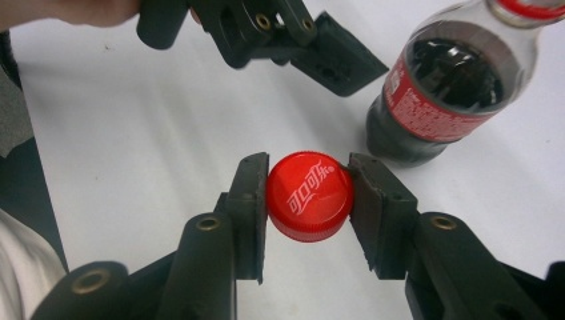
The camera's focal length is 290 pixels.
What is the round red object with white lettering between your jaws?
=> A red bottle cap.
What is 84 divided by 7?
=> 84 divided by 7 is 12.
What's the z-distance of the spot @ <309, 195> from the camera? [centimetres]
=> around 8.6 cm
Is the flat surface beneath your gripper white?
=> Yes, the surface is white.
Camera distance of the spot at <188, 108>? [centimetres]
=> around 25.7 cm
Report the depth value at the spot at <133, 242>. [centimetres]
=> around 21.9 cm
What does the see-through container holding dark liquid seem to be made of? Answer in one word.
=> Plastic
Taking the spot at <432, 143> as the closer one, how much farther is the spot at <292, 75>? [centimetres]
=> around 9.0 cm
